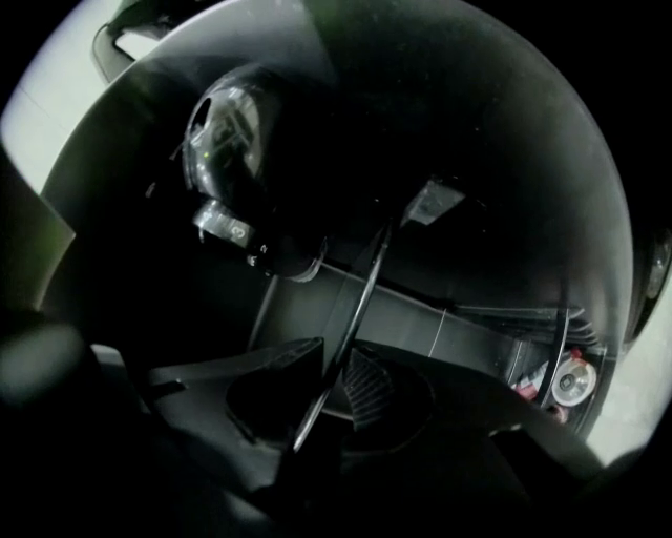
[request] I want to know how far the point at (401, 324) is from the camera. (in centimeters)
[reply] The point at (401, 324) appears at a camera distance of 28.1 cm.
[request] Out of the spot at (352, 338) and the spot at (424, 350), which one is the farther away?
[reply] Of the spot at (352, 338) and the spot at (424, 350), the one with the larger depth is the spot at (424, 350).
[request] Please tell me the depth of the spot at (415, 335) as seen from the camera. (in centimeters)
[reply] The camera sees the spot at (415, 335) at a depth of 27.6 cm.
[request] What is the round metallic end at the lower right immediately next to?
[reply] A narrow, dark, curved strip
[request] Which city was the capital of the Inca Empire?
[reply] Cusco
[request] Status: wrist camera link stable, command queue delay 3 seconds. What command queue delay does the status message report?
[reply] 3 seconds
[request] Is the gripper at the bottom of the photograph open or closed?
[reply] Slightly open
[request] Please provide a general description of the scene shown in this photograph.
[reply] The photograph is a very dark, wide-angle view dominated by black and grey surfaces, with pale areas at the outer edges. A glossy, dark, rounded object appears at the upper left, and a thin rod runs diagonally through the centre. A red and silver item with a round metallic end is visible at the lower right.
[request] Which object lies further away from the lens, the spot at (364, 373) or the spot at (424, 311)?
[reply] In this photo, of the spot at (364, 373) and the spot at (424, 311), the more distant one is the spot at (424, 311).
